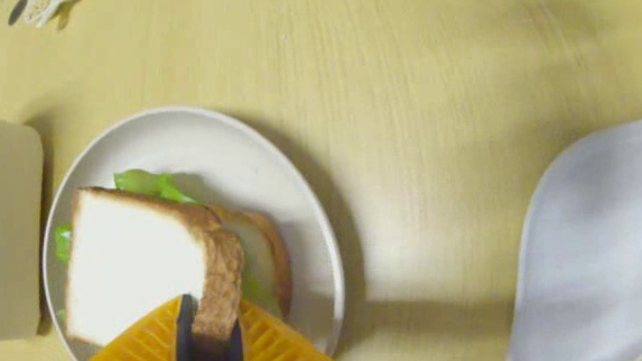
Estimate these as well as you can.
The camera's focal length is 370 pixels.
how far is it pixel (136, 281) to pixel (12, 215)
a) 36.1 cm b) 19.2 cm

b)

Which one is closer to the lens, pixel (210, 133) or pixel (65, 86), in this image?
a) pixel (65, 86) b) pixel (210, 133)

b)

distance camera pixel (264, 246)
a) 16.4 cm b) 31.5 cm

a)

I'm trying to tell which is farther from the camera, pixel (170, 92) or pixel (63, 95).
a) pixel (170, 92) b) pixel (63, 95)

b)

